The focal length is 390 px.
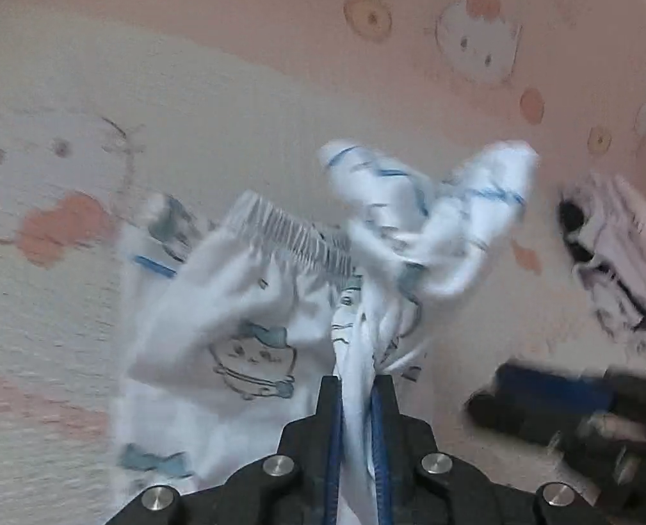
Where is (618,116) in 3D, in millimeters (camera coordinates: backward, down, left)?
(-558, -293, -551)

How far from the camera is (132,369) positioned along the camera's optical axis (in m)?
0.144

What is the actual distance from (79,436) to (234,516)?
0.105 m

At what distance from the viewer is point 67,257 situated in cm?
15.5

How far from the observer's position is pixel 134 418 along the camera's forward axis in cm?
13.5

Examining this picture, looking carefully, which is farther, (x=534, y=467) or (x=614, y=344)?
(x=614, y=344)

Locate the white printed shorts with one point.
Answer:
(247,335)

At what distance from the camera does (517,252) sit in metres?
0.349

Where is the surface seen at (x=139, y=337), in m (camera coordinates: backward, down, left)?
(-0.151, 0.030, 0.078)

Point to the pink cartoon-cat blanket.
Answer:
[42, 73]

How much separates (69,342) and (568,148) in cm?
71.9

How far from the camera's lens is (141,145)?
20.2cm

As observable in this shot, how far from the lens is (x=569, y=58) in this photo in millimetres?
476

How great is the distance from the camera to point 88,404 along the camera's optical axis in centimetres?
13.2

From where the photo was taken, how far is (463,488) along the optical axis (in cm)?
6.4

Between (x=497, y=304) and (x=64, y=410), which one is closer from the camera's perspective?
(x=64, y=410)

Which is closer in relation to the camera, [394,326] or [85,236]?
[394,326]

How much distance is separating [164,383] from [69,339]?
0.047 metres

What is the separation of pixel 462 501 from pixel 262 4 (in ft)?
1.325
